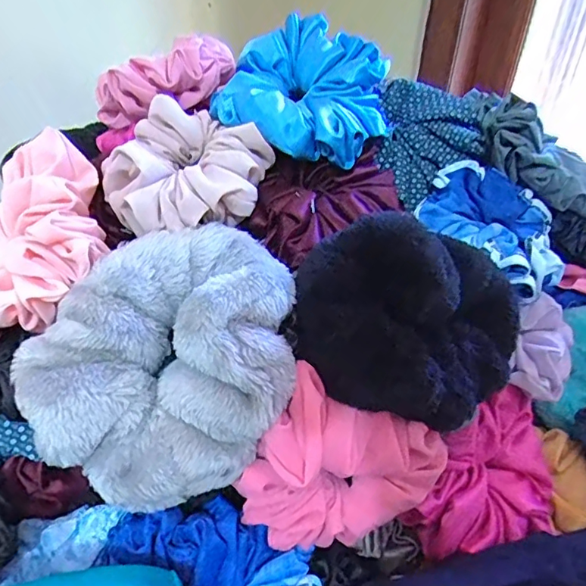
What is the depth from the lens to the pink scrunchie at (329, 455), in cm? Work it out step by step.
Edge pixels: (271, 426), (420, 504)
Actual size parallel to the image plane ~ 9.1 cm
Size in pixels = sqrt((420 - 271)**2 + (504 - 426)**2) = 168 px
Focal length ~ 510 px
Depth = focal length * actual size / size in pixels = 510 * 9.1 / 168 = 27.6 cm
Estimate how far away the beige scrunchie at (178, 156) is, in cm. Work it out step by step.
Edge pixels: (101, 163), (273, 163)
Actual size parallel to the image plane ~ 10.5 cm
Size in pixels = 273 - 101 = 172 px
Depth = focal length * actual size / size in pixels = 510 * 10.5 / 172 = 31.1 cm
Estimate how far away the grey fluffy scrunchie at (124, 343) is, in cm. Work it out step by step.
Edge pixels: (155, 231), (155, 512)
Actual size parallel to the image plane ~ 14.4 cm
Size in pixels = 512 - 231 = 281 px
Depth = focal length * actual size / size in pixels = 510 * 14.4 / 281 = 26.1 cm
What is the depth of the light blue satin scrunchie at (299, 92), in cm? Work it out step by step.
Edge pixels: (240, 52), (388, 133)
Actual size parallel to the image plane ~ 11.9 cm
Size in pixels = sqrt((388 - 240)**2 + (133 - 52)**2) = 169 px
Depth = focal length * actual size / size in pixels = 510 * 11.9 / 169 = 35.9 cm
